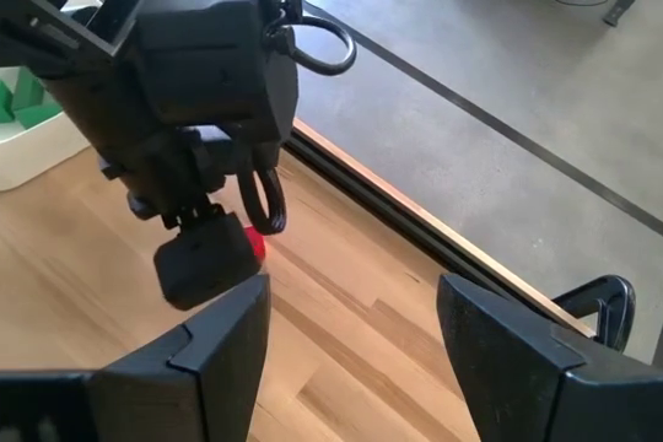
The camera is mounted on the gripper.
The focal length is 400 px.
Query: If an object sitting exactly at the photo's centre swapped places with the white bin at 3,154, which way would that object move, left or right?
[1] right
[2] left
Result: 2
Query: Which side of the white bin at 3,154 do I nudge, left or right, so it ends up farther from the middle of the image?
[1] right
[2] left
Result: 1
